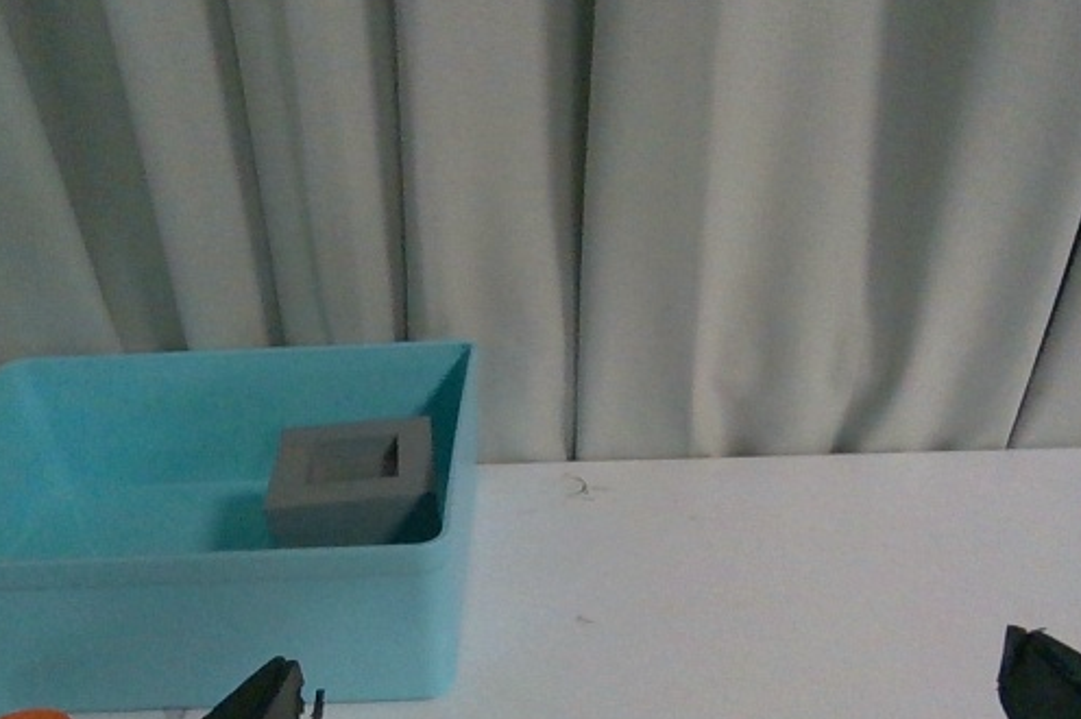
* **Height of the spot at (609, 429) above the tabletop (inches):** 1.0
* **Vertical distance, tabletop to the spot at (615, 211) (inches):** 7.3
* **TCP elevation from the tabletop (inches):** 10.1
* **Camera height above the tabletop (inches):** 12.9
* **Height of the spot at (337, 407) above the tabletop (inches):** 2.4
